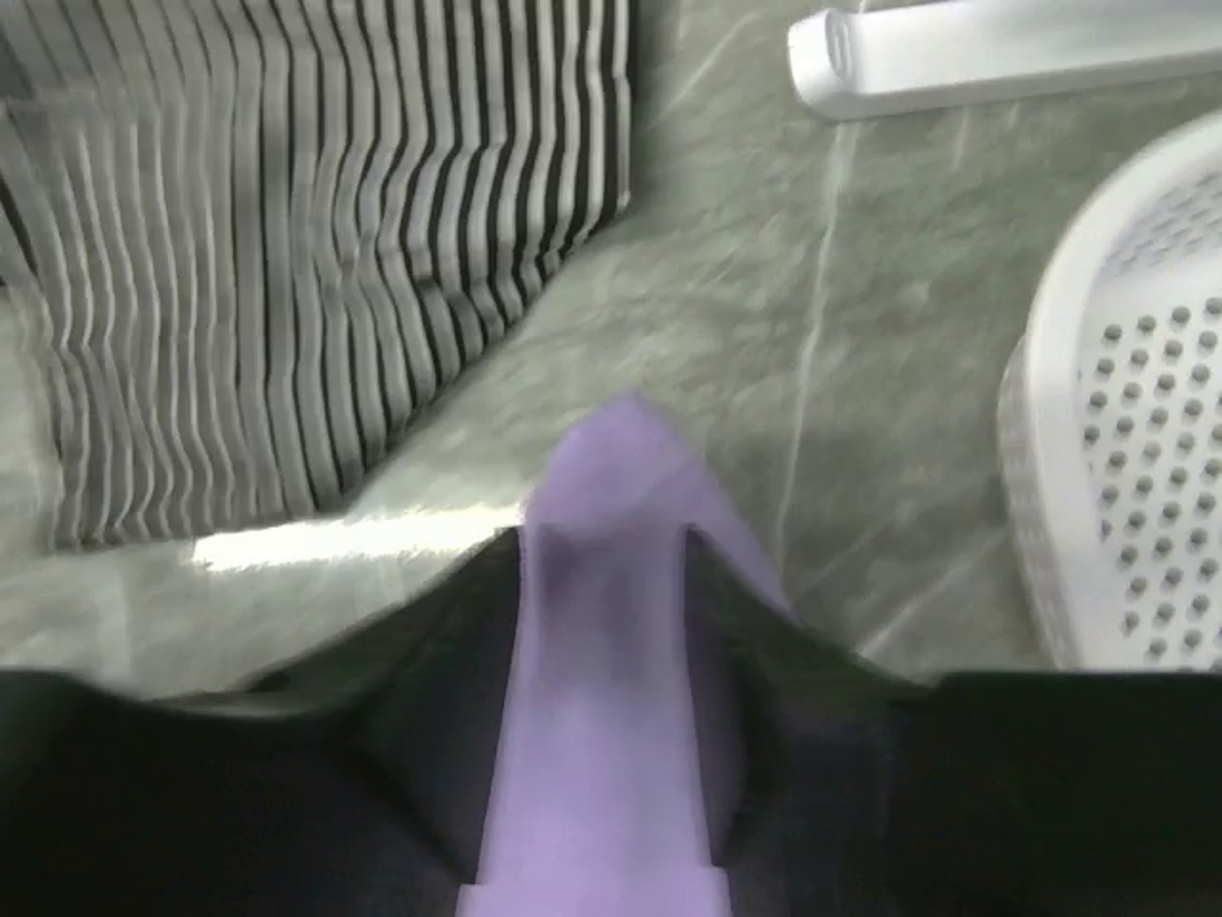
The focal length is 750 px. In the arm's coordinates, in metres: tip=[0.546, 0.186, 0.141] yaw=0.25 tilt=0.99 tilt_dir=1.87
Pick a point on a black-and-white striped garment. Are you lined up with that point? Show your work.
Black-and-white striped garment: pixel (281, 209)
Spot straight below the gripper: (640, 543)
Offset right in the image ≈ -0.123 m
Offset up in the image ≈ 0.115 m
Image right, in the arm's axes = (cos(yaw), sin(yaw)) = (cos(0.25), sin(0.25)) = (0.969, 0.247)
Image up, in the arm's axes = (-sin(yaw), cos(yaw)) = (-0.247, 0.969)
Move = offset right * image right + offset up * image up = -0.123 * (0.969, 0.247) + 0.115 * (-0.247, 0.969) = (-0.148, 0.081) m
Target = tip + move = (0.546, 0.186) + (-0.148, 0.081) = (0.398, 0.267) m
Length of the move = sqrt((-0.148)^2 + 0.081^2) = 0.169 m
Lined up (within 0.02 m)? 0.169 >= 0.02, so no
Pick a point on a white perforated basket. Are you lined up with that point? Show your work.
White perforated basket: pixel (1110, 411)
Spot straight below the gripper: (640, 543)
Offset right in the image ≈ 0.162 m
Offset up in the image ≈ 0.045 m
Image right, in the arm's axes = (cos(yaw), sin(yaw)) = (cos(0.25), sin(0.25)) = (0.969, 0.247)
Image up, in the arm's axes = (-sin(yaw), cos(yaw)) = (-0.247, 0.969)
Move = offset right * image right + offset up * image up = 0.162 * (0.969, 0.247) + 0.045 * (-0.247, 0.969) = (0.146, 0.084) m
Target = tip + move = (0.546, 0.186) + (0.146, 0.084) = (0.692, 0.270) m
Length of the move = sqrt(0.146^2 + 0.084^2) = 0.168 m
Lined up (within 0.02 m)? 0.168 >= 0.02, so no
